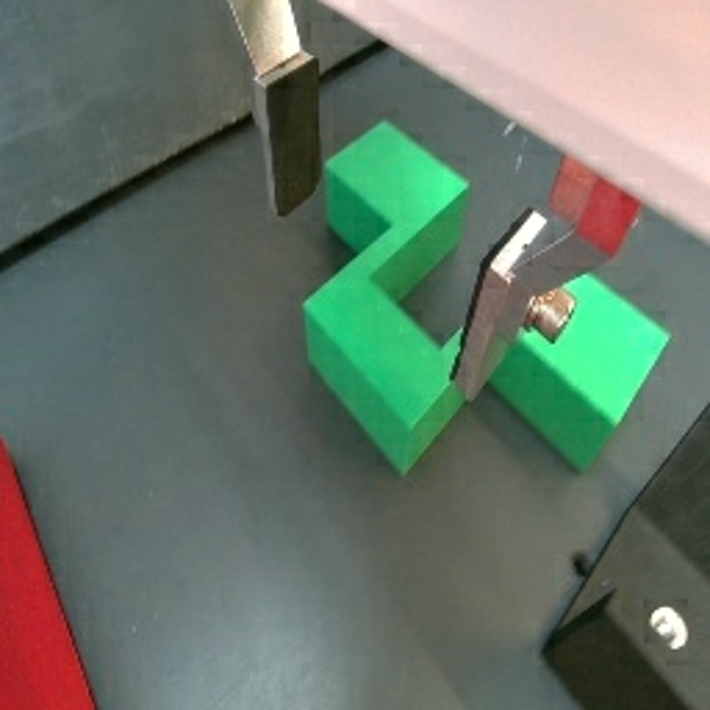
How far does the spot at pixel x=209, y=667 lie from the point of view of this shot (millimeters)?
Depth: 146 millimeters.

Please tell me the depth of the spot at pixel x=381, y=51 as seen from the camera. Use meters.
I'd say 0.341 meters.

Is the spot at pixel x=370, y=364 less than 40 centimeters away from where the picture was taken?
Yes.

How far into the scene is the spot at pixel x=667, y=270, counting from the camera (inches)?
9.1 inches.

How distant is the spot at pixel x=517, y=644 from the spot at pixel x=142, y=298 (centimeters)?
Estimated: 20.5 centimeters.

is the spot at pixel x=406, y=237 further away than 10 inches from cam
No.

